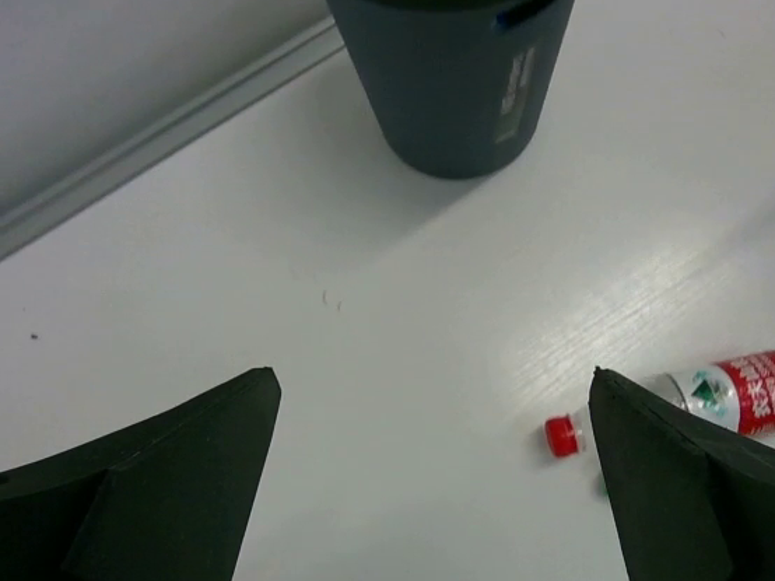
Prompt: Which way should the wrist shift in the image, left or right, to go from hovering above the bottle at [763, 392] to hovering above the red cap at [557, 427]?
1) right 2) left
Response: 2) left

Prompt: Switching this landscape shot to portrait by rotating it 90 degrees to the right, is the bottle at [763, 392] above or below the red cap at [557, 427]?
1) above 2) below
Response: 2) below

